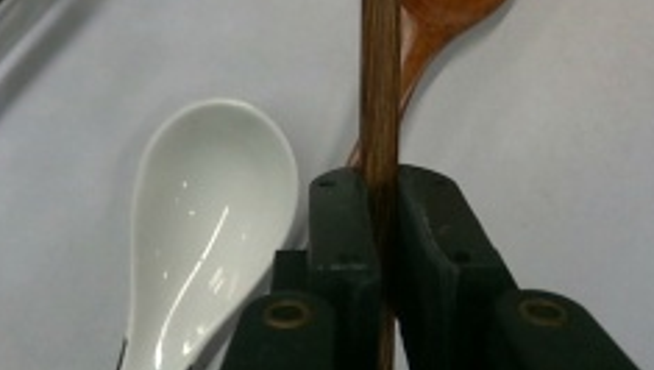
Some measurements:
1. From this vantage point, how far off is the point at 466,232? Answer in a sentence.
The point at 466,232 appears at a camera distance of 8.0 centimetres.
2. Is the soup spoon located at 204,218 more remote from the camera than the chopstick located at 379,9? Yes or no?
yes
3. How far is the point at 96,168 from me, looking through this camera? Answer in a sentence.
The point at 96,168 appears at a camera distance of 17.0 centimetres.
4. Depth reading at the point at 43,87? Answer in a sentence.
Relative to the camera, the point at 43,87 sits at a depth of 17.2 centimetres.
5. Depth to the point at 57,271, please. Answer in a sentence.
The photo places the point at 57,271 at a depth of 16.6 centimetres.
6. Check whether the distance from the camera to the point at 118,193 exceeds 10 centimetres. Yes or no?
yes
